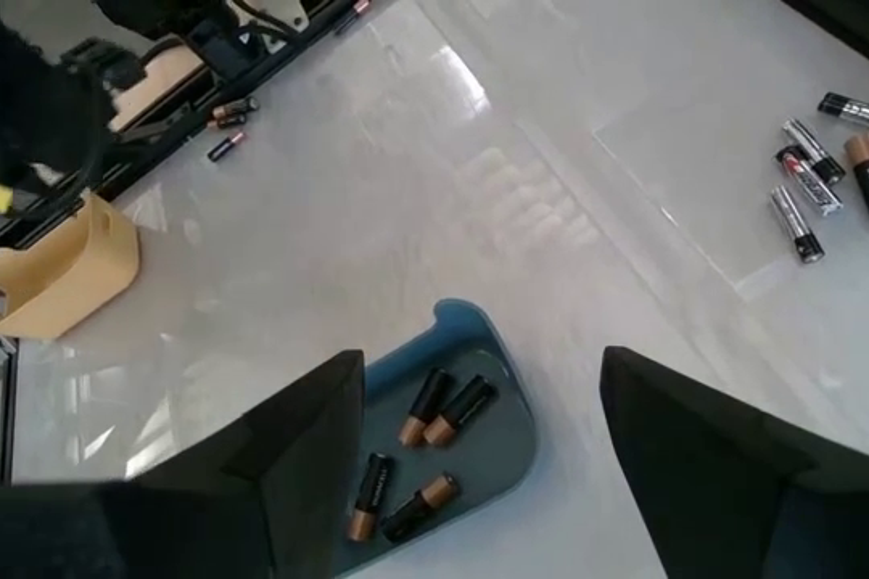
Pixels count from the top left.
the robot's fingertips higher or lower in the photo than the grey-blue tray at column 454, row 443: Higher.
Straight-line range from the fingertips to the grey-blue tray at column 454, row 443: 8 inches.
